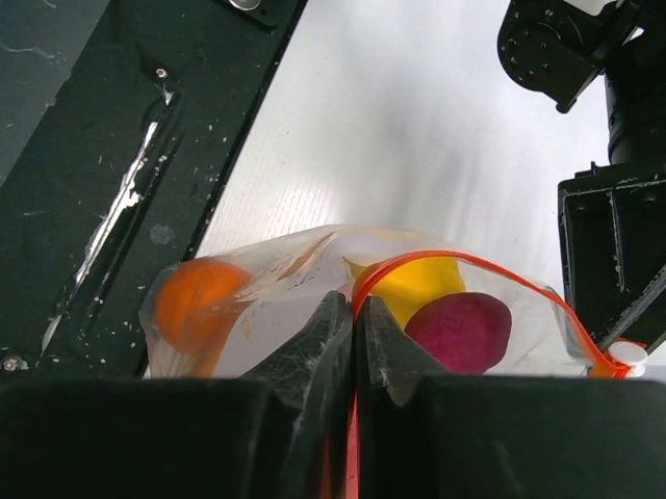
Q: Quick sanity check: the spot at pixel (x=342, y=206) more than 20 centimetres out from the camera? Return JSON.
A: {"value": true}
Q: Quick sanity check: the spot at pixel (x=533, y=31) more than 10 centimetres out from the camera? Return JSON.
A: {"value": true}
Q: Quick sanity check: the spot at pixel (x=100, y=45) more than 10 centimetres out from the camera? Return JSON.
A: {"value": true}
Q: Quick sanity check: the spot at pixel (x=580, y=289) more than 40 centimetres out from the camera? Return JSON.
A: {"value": false}
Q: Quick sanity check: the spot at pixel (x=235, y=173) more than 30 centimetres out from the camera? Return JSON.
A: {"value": true}
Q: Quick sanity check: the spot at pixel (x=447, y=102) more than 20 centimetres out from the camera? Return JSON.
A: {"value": true}
